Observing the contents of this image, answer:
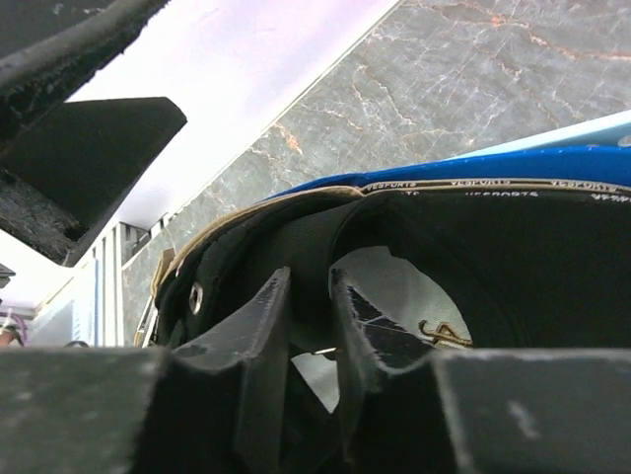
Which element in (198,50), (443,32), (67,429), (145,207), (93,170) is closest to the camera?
(67,429)

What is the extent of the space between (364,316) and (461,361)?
0.209 ft

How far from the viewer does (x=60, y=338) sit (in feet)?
1.964

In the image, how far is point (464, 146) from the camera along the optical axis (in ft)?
0.931

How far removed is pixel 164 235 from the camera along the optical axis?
50.8cm

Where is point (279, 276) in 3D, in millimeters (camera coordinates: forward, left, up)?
(132, 12, -13)

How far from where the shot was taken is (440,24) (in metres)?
0.334

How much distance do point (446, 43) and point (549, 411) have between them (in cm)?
35.5

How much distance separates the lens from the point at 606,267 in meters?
0.130

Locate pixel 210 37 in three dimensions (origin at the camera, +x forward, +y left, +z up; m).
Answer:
(0.420, 0.115, 0.221)

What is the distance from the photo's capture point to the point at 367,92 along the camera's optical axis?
1.190 feet

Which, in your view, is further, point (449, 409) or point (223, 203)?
point (223, 203)

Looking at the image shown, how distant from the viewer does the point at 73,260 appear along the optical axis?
0.507ft

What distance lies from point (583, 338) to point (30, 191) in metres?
0.209

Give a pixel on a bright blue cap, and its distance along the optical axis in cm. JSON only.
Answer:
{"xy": [473, 163], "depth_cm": 16.1}

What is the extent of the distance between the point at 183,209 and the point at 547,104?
1.339ft

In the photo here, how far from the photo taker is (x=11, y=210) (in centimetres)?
13.8

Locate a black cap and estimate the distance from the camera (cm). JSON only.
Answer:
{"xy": [473, 257], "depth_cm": 14.9}

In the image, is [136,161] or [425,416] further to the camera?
[136,161]
